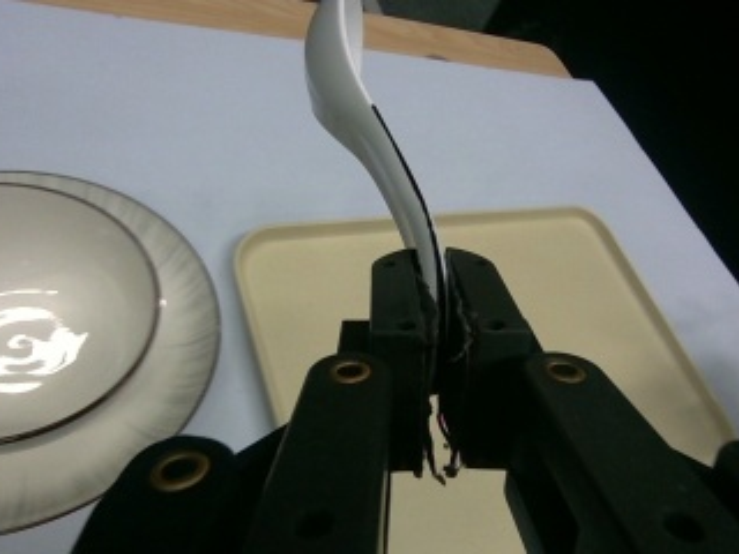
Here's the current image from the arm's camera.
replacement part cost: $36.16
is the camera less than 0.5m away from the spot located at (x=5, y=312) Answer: yep
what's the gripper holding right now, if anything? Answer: a white spoon
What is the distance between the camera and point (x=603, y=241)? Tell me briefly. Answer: Maybe 0.50m.
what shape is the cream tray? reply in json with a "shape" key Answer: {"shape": "rounded rectangle"}
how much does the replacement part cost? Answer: the replacement part costs $36.16.
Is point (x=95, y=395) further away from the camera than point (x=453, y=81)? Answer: nope
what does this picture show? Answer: a black robot gripper holds a white spoon over a cream tray, with round dishes off to the left on a pale surface.
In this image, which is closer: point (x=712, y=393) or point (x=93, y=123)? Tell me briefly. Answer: Closer: point (x=93, y=123)
